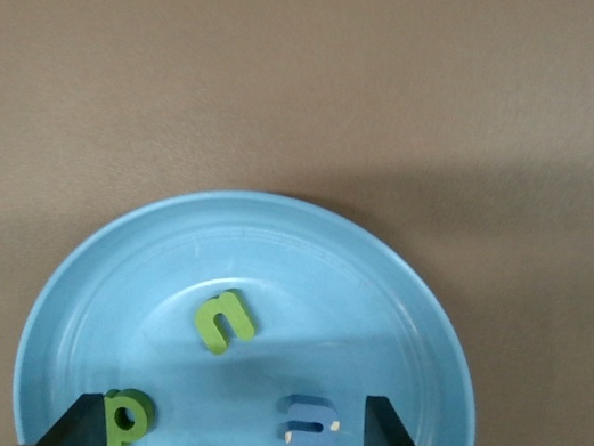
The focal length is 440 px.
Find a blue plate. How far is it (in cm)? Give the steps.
Position in the image: (351, 327)
Edge pixels: (17, 357), (463, 357)
Size in the image = 463 − 17 = 446 px
Real size ≈ 18.8 cm
Distance = focal length × real size ÷ size in the image = 440 × 18.8 ÷ 446 = 18.5 cm
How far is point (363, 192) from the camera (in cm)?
19.6
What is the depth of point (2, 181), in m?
0.210
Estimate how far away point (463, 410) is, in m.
0.178
